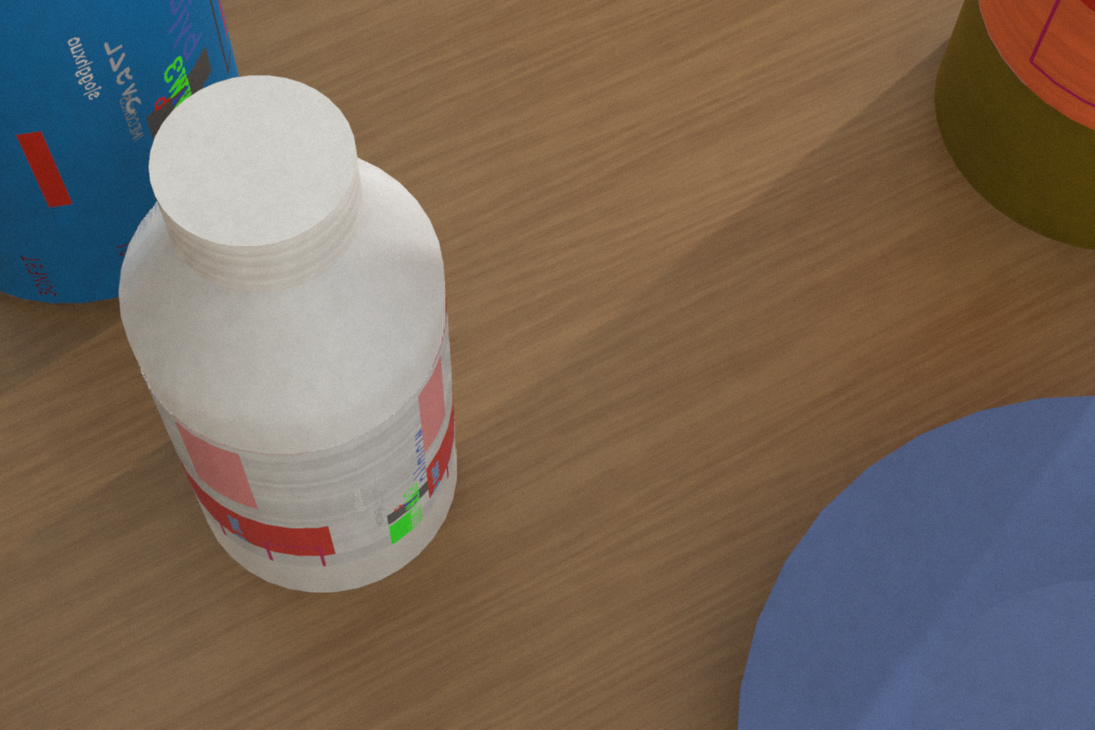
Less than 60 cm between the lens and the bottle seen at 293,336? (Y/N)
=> Y
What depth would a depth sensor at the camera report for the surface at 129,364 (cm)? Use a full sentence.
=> The surface at 129,364 lies at roughly 35.1 cm from the camera.
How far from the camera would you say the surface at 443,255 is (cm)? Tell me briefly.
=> The surface at 443,255 is at a depth of 36.5 cm.
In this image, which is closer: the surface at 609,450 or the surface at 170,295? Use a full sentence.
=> Between the surface at 609,450 and the surface at 170,295, the one closer to the camera is the surface at 170,295.
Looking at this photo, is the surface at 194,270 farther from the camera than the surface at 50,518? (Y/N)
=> N
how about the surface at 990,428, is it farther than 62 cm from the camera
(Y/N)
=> N
